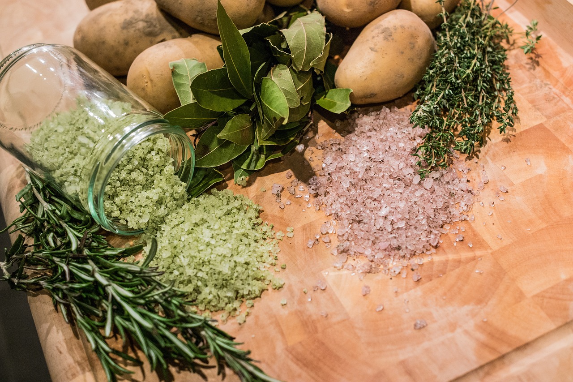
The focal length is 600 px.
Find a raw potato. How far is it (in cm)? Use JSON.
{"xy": [386, 58], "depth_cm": 45.7}
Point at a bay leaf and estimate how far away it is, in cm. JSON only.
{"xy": [306, 40], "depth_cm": 44.4}
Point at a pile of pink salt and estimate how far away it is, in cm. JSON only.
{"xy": [386, 192], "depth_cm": 43.3}
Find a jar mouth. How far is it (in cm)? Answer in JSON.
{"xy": [115, 156], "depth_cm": 39.7}
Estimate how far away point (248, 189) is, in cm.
46.3
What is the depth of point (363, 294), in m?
0.404
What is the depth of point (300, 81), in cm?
44.9
